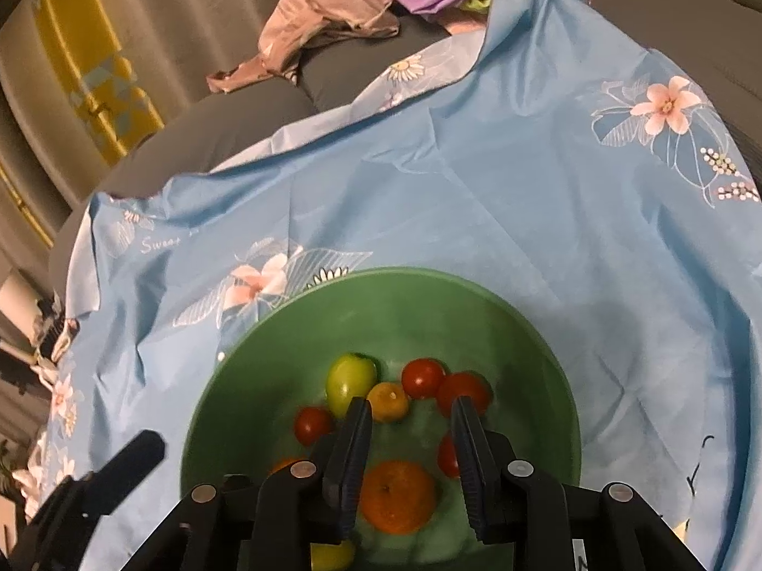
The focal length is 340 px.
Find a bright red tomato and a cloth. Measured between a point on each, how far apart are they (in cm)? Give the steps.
Bright red tomato: pixel (423, 374), depth ≈ 21.0 cm
Cloth: pixel (551, 174), depth ≈ 33.7 cm
Difference across the image ≈ 24.9 cm
Depth difference = 33.7 − 21.0 = 12.7 cm
Distance = √(difference across the image² + depth difference²) = √(24.9² + 12.7²) = 28.0 cm
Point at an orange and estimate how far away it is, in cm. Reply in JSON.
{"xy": [399, 500], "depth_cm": 15.3}
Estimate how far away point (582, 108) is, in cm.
37.6
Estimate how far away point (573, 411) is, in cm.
11.5
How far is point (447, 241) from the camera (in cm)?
30.9
